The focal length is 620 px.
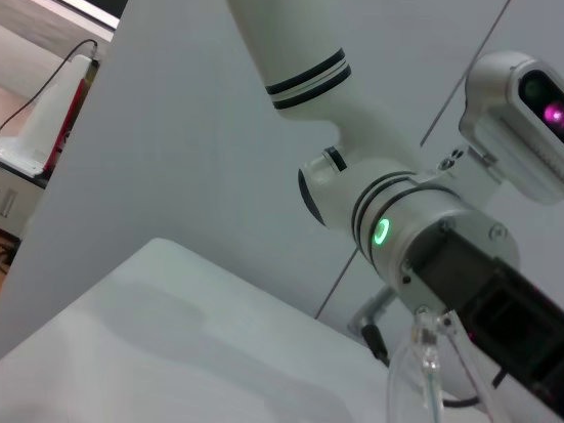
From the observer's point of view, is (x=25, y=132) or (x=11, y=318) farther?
(x=25, y=132)

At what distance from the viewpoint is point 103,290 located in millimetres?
553

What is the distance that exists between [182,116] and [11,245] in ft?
5.816

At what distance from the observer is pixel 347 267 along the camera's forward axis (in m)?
0.771

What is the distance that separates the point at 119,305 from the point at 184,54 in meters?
0.340

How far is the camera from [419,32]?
70.0cm

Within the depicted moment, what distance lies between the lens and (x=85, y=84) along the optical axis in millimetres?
2103

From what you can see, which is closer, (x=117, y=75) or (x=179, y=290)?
(x=179, y=290)

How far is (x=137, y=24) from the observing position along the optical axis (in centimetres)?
75.1

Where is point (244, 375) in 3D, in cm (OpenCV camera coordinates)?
(-3.4, 14.6, 55.3)

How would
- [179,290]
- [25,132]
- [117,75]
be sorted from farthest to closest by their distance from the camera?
[25,132] → [117,75] → [179,290]

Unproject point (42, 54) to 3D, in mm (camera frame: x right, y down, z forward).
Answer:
(-1971, -1290, 5115)

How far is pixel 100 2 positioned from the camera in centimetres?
530.8

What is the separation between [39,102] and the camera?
7.285ft

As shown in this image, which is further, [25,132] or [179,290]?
[25,132]

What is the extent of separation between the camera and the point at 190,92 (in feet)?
2.478

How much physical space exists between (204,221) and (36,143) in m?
1.665

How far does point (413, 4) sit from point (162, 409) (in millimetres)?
503

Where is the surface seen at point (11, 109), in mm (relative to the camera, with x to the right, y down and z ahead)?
(-1619, -614, 3720)

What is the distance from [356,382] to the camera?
659 mm

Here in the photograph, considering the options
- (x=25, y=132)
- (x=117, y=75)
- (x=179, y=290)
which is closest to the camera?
(x=179, y=290)

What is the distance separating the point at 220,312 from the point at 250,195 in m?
0.183

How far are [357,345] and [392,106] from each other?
28.9cm
